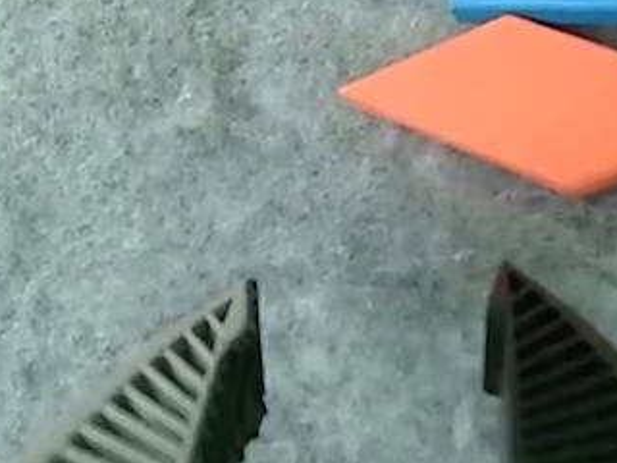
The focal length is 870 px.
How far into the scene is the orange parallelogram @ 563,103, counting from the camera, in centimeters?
13.5 centimeters
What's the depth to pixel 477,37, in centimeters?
14.1 centimeters
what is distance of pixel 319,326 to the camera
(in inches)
6.2 inches
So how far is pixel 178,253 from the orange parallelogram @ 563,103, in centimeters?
7.8 centimeters
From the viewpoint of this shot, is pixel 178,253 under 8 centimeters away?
nope
